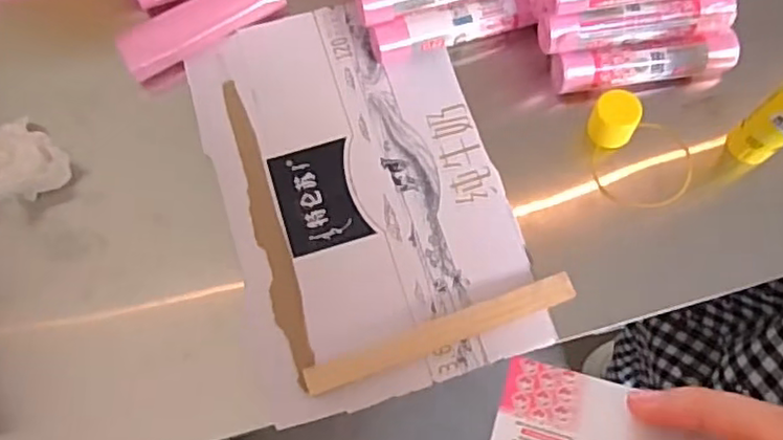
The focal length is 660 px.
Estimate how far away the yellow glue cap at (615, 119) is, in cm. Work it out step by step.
Opposite edges: (615, 89), (615, 149)
Physical span ~ 4.0 cm
Apparent span = 149 - 89 = 60 px
Depth = focal length * physical span / apparent span = 660 * 4.0 / 60 = 44.0 cm
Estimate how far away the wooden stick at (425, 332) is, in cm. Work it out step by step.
Opposite edges: (305, 385), (571, 282)
Physical span ~ 17.6 cm
Apparent span = sqrt((571 - 305)**2 + (385 - 282)**2) = 285 px
Depth = focal length * physical span / apparent span = 660 * 17.6 / 285 = 40.8 cm
